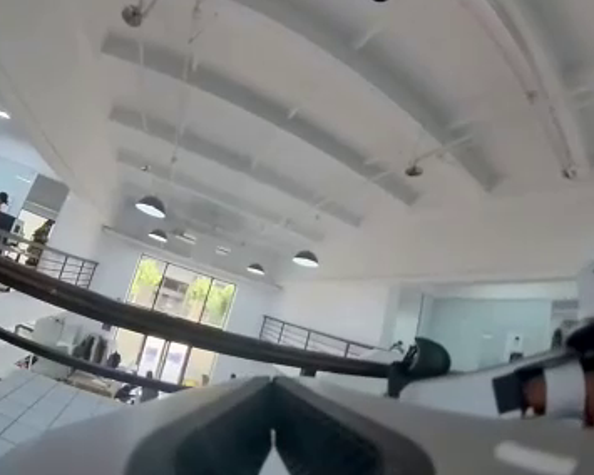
how far is it pixel 226,111 to pixel 191,303
Give it in m.
Answer:
4.50 meters.
depth of pixel 343,303
Give it in m.
Answer:
5.44 meters.
Relative to the camera, is pixel 464,295 nearer than pixel 425,188? True or false?
Answer:
False.
I wonder if pixel 476,146 is further away from the camera than pixel 226,111. True or false?
Answer:
False.
For this image, determine the depth of pixel 191,303. Give it in m.
Answer:
5.75 meters.
distance from camera to pixel 285,168 (m)?
Answer:
4.63 meters.
In three-dimensional space, how far apart are pixel 425,188 and pixel 464,295 (m)?
Answer:
2.65 meters.
